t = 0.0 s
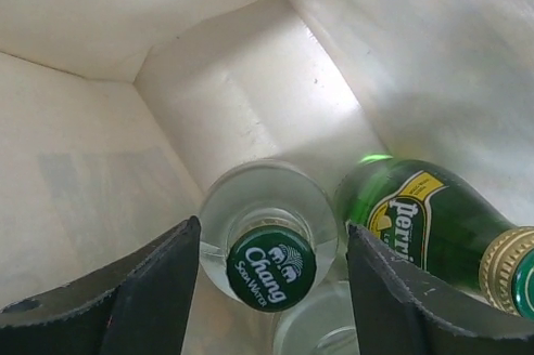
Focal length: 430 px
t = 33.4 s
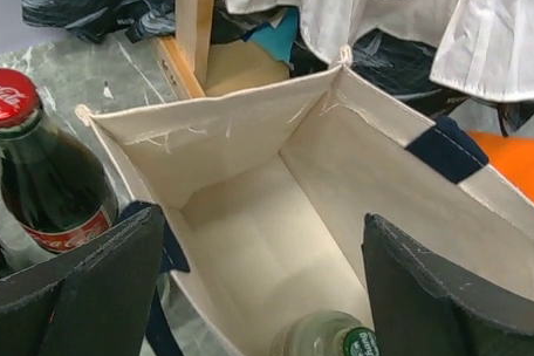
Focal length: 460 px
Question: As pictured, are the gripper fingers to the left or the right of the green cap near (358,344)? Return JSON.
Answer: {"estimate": "left"}

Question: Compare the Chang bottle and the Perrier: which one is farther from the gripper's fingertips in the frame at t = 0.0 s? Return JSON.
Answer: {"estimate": "Perrier"}

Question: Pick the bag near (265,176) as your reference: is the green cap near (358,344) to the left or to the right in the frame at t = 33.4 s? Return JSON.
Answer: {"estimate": "right"}

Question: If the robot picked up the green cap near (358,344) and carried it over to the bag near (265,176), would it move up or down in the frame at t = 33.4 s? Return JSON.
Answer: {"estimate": "up"}

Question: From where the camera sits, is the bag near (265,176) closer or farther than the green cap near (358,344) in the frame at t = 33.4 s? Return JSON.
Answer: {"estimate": "farther"}

